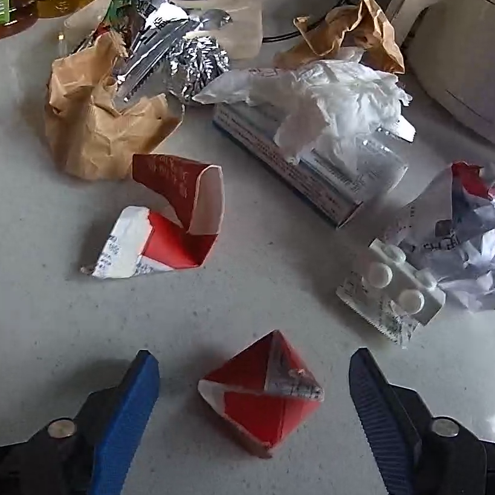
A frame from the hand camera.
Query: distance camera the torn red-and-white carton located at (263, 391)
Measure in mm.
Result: 120
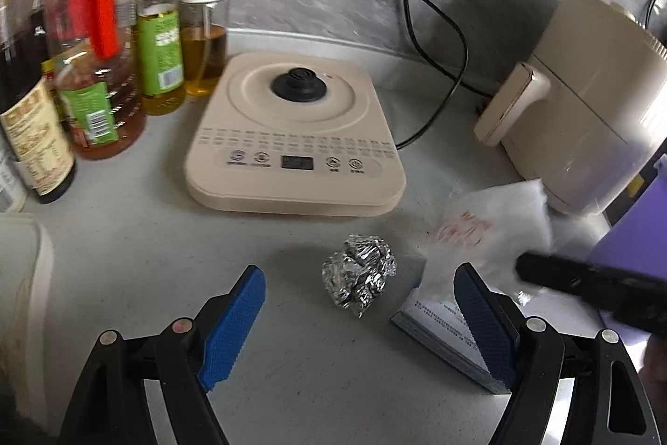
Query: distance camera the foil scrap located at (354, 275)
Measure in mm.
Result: 150
